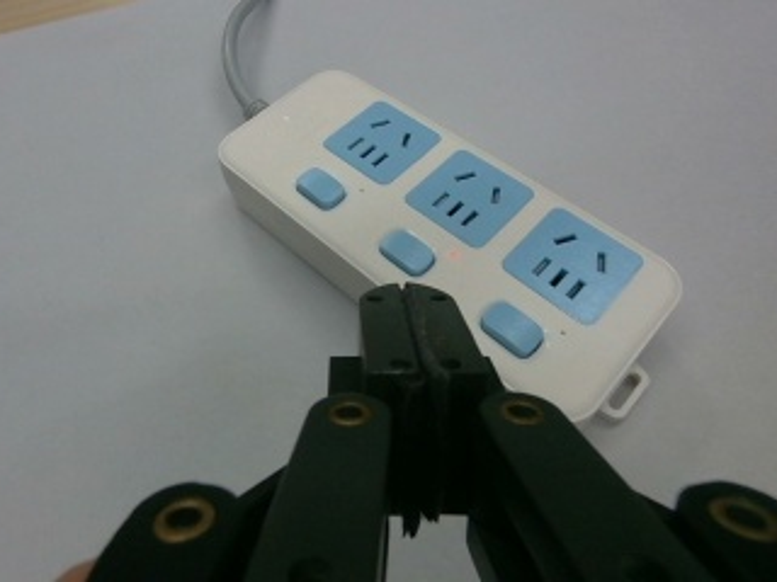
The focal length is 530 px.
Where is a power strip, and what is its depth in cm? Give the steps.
Position in the image: (396, 207)
Edges: (245, 123), (636, 353)
Span in the image = sqrt((636 - 245)**2 + (353 - 123)**2) = 454 px
Actual span ~ 16.4 cm
Distance = focal length * actual span / span in the image = 530 * 16.4 / 454 = 19.1 cm
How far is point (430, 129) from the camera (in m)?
0.204
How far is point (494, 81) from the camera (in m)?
0.262
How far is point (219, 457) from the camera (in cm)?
17.4
